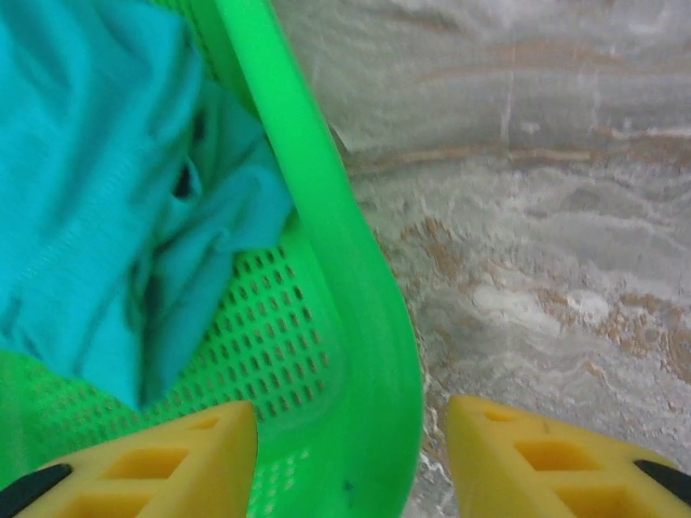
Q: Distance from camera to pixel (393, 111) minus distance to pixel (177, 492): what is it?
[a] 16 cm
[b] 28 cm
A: a
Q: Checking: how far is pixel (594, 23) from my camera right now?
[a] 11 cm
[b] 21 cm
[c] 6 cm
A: b
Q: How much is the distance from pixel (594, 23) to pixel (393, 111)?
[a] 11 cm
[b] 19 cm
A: a
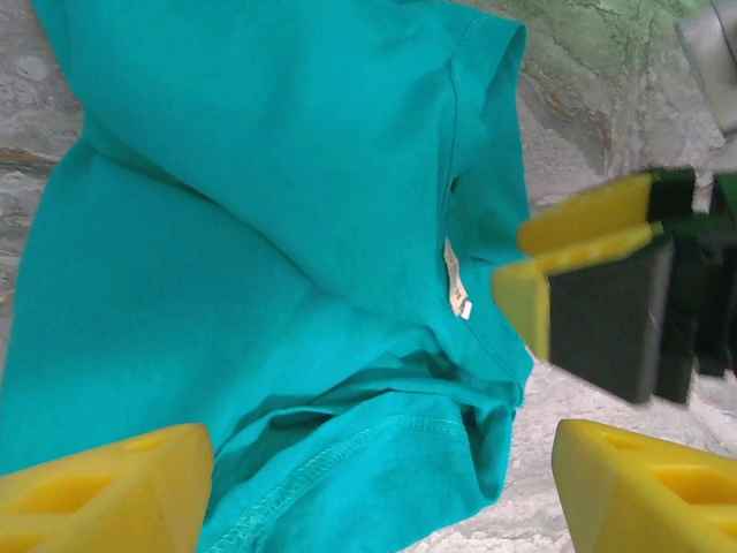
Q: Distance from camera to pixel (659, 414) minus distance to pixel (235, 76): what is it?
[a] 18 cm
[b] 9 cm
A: a
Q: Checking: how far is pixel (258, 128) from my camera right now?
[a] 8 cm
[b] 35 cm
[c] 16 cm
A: c
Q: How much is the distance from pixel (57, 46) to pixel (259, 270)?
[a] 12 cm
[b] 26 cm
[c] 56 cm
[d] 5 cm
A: a
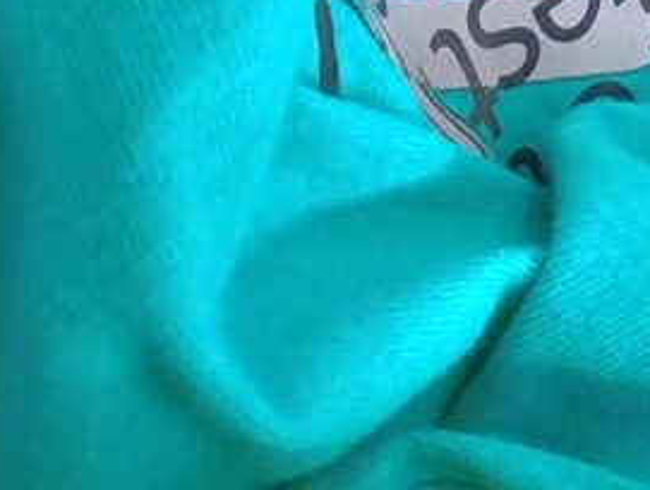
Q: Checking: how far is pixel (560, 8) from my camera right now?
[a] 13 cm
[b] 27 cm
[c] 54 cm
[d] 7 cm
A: a
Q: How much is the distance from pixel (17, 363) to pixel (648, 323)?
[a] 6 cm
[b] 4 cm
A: a
